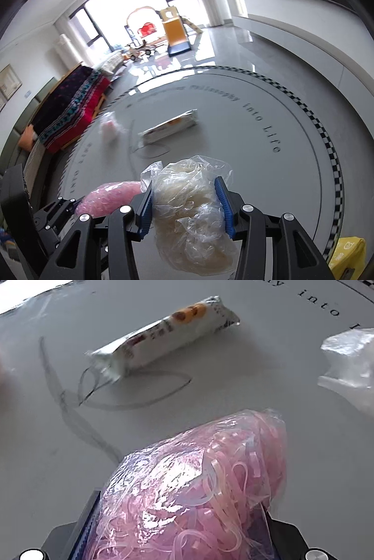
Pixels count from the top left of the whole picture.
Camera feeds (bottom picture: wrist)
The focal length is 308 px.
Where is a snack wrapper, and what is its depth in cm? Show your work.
Position in the image: (170, 338)
Opposite edges: (156, 321), (171, 353)
Size in pixels = √((171 - 156)² + (353 - 321)²) = 35 px
Actual size ≈ 3.1 cm
Distance from the camera = focal length × actual size / size in pixels = 308 × 3.1 / 35 = 27.3 cm
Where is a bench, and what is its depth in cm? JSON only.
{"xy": [349, 511], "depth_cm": 18.7}
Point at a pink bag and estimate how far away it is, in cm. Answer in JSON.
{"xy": [199, 511], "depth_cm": 8.0}
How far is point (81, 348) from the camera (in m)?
0.290
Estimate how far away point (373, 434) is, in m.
0.217
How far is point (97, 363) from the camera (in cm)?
26.1
